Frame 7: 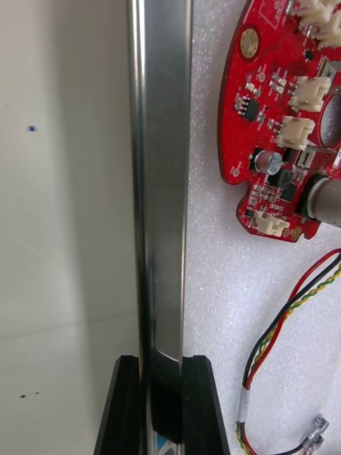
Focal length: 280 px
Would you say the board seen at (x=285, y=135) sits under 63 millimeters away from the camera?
No.
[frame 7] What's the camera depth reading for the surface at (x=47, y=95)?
Looks like 91 millimeters.
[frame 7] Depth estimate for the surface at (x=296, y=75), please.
119 millimeters from the camera.
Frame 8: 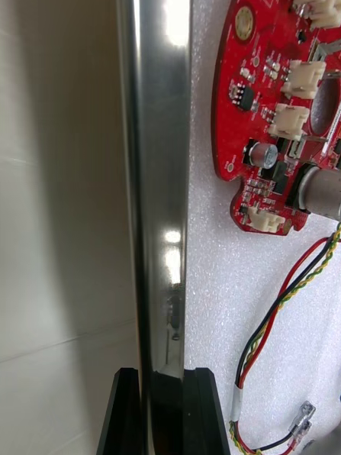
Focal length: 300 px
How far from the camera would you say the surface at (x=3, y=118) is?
About 80 millimeters from the camera.
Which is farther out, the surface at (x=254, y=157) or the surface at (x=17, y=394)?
Probably the surface at (x=254, y=157).
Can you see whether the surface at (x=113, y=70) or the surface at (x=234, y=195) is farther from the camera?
The surface at (x=234, y=195) is the more distant one.
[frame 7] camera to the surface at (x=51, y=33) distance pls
85 millimeters from the camera.
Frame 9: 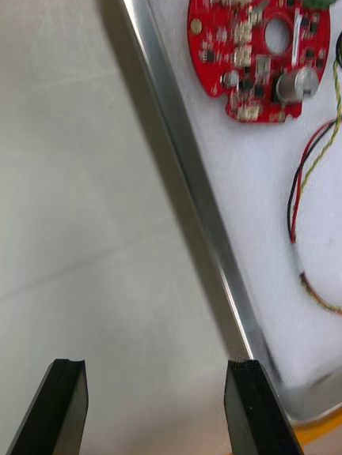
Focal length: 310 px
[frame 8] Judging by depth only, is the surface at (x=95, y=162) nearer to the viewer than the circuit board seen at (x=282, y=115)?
Yes.
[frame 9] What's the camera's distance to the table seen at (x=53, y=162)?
Estimated at 161 millimeters.
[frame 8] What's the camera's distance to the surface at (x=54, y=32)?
The surface at (x=54, y=32) sits about 80 millimeters away.
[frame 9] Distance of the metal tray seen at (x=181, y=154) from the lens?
It's 171 millimeters away.
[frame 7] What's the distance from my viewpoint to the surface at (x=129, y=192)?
Around 113 millimeters.
